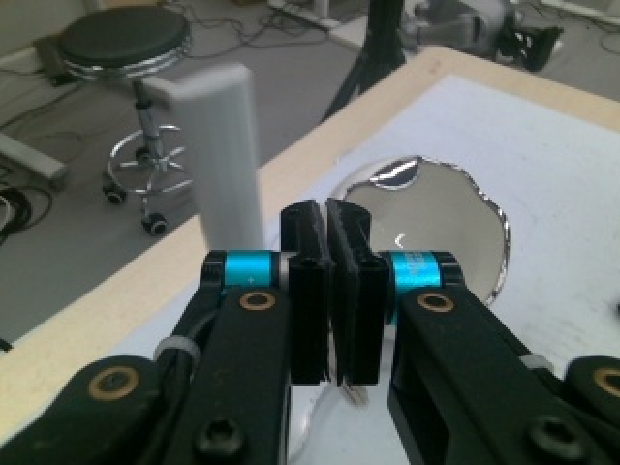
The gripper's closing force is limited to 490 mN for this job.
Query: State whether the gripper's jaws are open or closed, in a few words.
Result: Closed or nearly closed
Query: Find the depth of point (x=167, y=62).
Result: Approximately 944 mm
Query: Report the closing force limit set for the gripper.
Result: The closing force limit is 490 mN.
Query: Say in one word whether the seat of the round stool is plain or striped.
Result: Plain
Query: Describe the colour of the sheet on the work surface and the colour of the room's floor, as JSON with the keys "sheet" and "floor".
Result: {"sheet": "white", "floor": "grey"}
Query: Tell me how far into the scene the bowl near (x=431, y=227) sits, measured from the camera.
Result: Approximately 337 mm
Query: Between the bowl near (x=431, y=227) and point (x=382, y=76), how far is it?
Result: Approximately 1097 mm
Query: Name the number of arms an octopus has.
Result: An octopus has eight arms.
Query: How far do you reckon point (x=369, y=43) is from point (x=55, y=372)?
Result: Approximately 1213 mm
